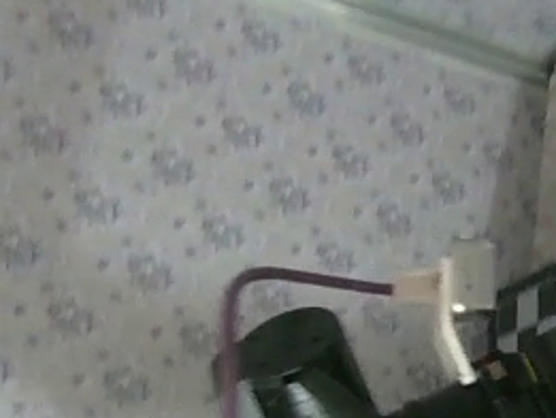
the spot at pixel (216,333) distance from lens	89.9 cm
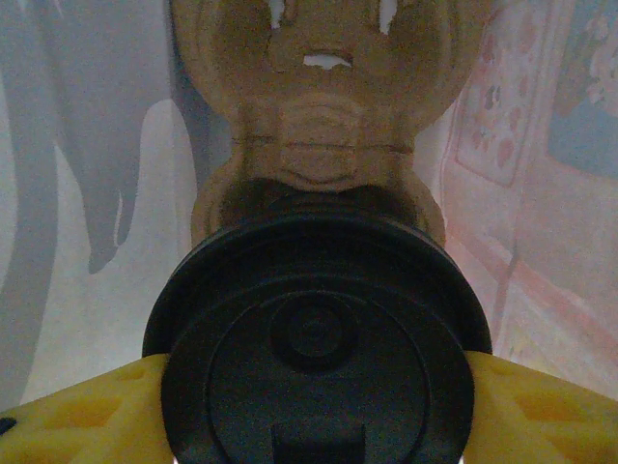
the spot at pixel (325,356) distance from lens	8.0 cm
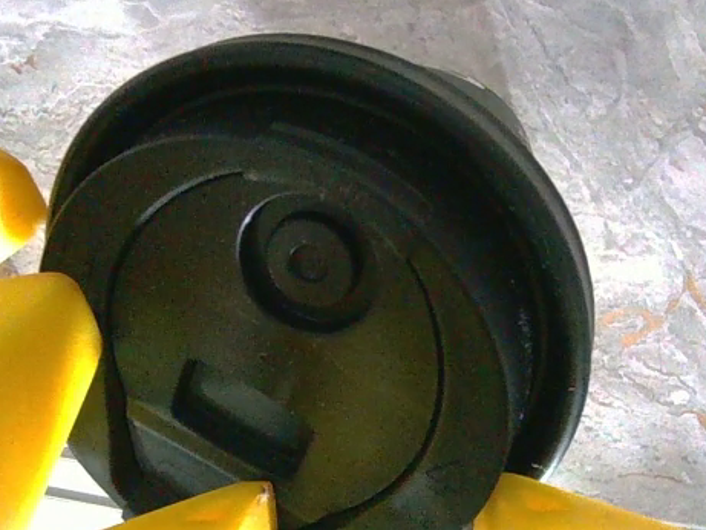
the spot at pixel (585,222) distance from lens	18.0 cm
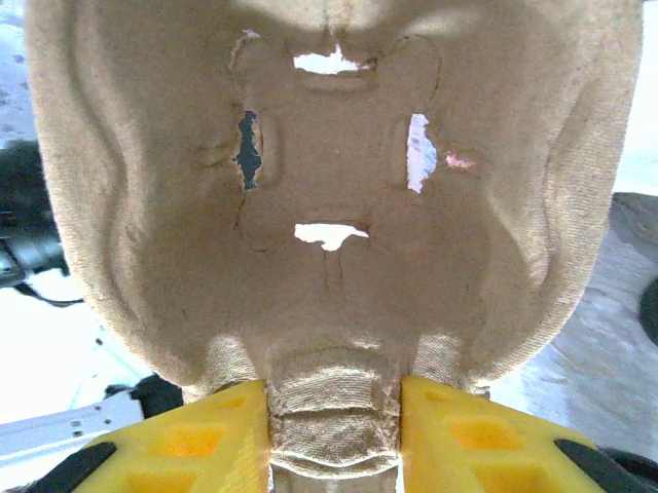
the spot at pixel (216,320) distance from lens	9.3 cm
